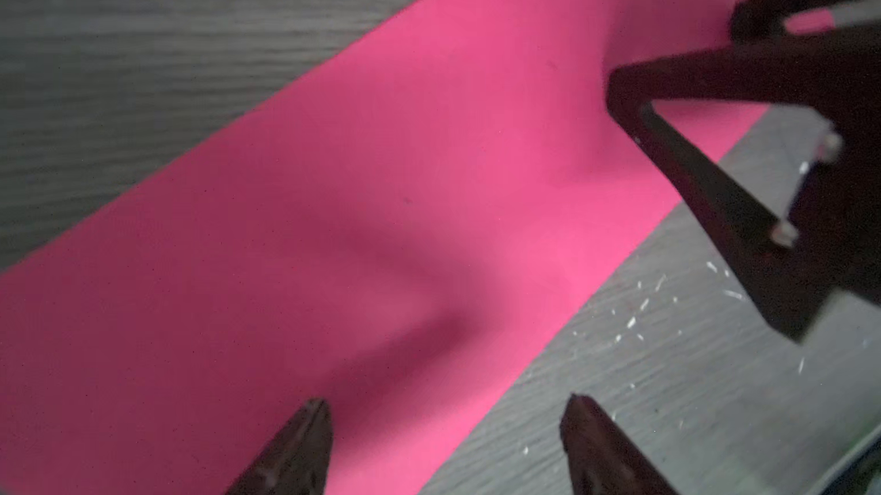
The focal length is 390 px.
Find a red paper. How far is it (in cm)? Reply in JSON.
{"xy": [367, 250], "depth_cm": 10.0}
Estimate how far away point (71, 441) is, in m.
0.078
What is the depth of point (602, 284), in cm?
14.2
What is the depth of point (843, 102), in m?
0.064
